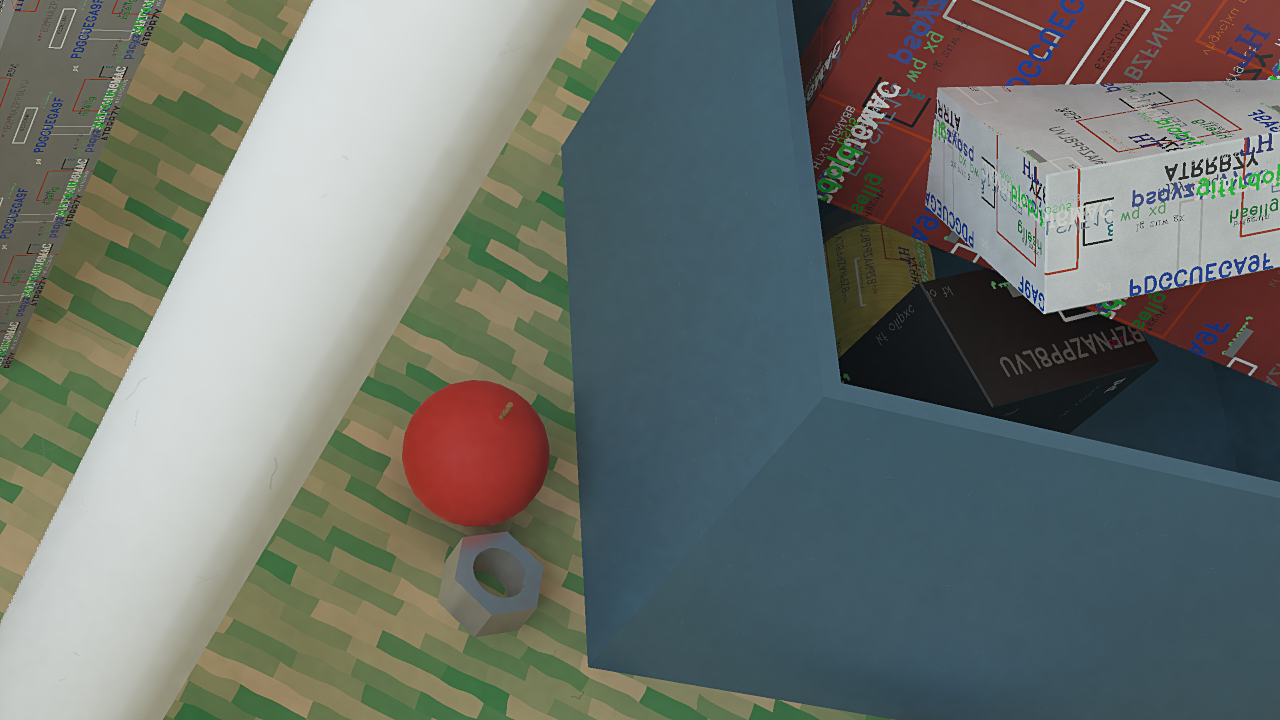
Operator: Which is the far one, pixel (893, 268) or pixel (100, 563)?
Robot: pixel (893, 268)
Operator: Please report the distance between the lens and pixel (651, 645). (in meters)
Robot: 1.077m
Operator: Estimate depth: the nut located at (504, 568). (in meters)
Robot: 1.089m
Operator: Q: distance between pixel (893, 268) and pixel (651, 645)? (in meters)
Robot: 0.254m
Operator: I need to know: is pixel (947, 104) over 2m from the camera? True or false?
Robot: false
